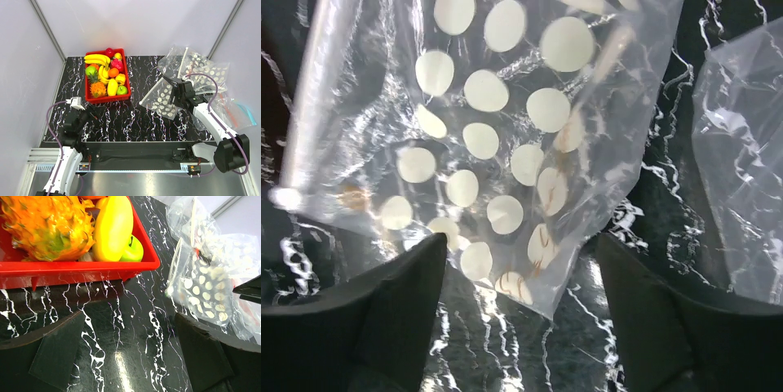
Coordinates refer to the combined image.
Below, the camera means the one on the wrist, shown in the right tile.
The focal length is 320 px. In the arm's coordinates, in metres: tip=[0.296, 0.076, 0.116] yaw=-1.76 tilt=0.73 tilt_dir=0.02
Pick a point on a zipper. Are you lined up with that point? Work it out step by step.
Zipper: at (310, 98)
Spot straight below the gripper: (547, 202)
Gap right in the image ≈ -0.204 m
Gap up in the image ≈ 0.085 m
Image right, in the arm's axes = (cos(yaw), sin(yaw)) = (cos(-1.76), sin(-1.76)) = (-0.188, -0.982)
Image up, in the arm's axes = (-sin(yaw), cos(yaw)) = (0.982, -0.188)
Move = gap right × image right + gap up × image up = -0.204 × (-0.188, -0.982) + 0.085 × (0.982, -0.188) = (0.122, 0.184) m
New position = tip + move = (0.296, 0.076) + (0.122, 0.184) = (0.418, 0.260) m
Distance to move = √(0.122² + 0.184²) = 0.221 m
Lined up (within 0.02 m)? 0.221 ≥ 0.02, so no
